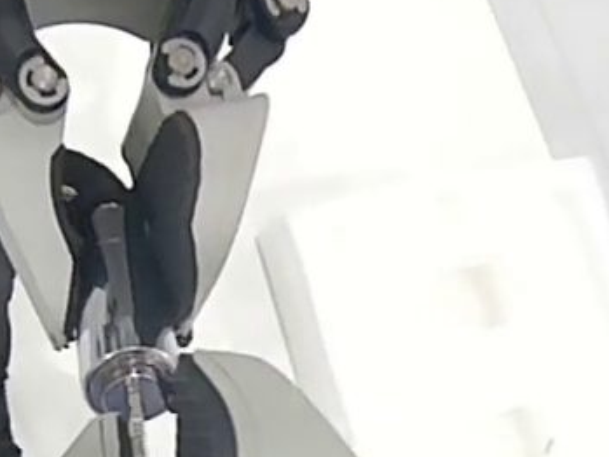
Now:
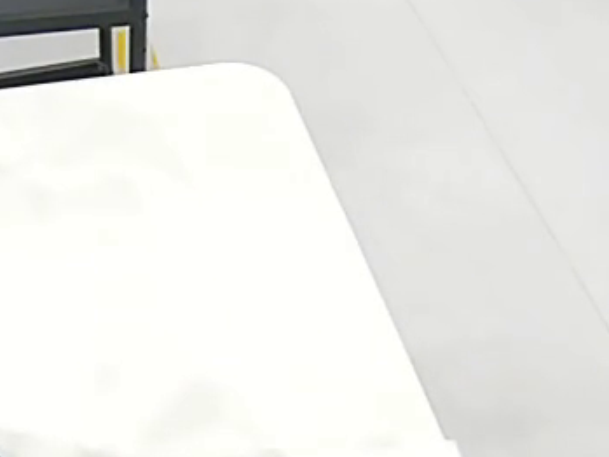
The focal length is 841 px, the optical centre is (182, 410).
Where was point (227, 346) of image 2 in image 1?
[323, 40]
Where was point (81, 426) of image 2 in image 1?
hidden
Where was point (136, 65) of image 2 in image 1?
out of view
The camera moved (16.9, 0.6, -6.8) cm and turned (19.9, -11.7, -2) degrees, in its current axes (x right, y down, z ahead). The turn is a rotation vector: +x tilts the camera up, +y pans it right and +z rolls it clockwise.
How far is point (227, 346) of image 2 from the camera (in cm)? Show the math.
In image 1: (323, 40)
Lens distortion: small
Corrected for the turn = (323, 40) rotated by (-19.9, 11.7, 2) degrees = (497, 351)
Parallax in x = 497 − 227 = 270 px
Pixels from centre = 497 − 182 = 315 px
Depth = (focal length × move right − pixels from centre × move ahead) ÷ parallax = (841 × 16.9 − 315 × (-6.8)) ÷ 270 = (14212.9 − (-2142)) ÷ 270 = 16354.9 ÷ 270 = 60.6 cm
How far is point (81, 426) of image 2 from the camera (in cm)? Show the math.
In image 1: hidden, so can't triangulate
Depth ≈ 56.6 cm
